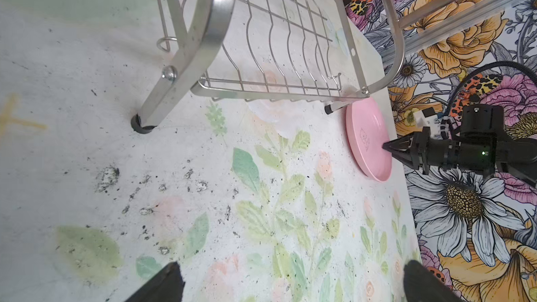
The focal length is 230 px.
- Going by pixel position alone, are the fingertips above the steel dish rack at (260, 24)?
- No.
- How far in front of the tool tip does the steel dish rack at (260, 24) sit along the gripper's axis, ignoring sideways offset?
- 12.3 inches in the pointing direction.
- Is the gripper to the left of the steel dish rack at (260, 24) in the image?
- no
